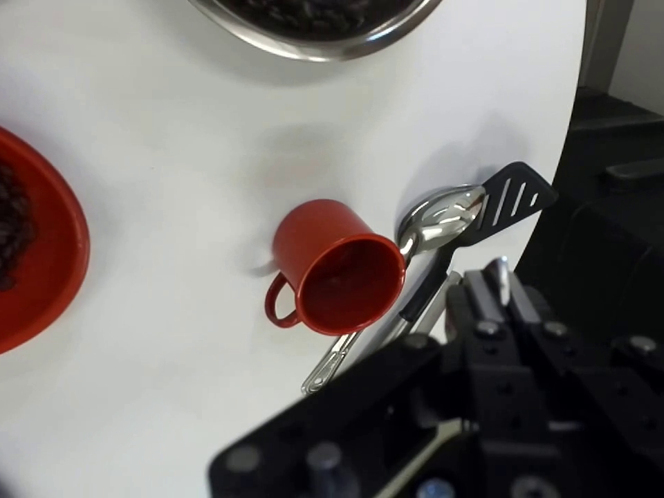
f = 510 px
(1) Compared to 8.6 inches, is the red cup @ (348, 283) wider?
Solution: No
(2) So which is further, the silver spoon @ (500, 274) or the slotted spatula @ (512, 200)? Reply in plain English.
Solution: Looking at the silver spoon @ (500, 274) and the slotted spatula @ (512, 200), the one further back is the slotted spatula.
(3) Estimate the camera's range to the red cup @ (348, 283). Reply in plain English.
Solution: Measured from the camera, the red cup @ (348, 283) is 16.3 inches away.
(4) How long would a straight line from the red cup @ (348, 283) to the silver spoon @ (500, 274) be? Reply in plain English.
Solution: The segment joining the red cup @ (348, 283) and the silver spoon @ (500, 274) has a length of 10.2 inches.
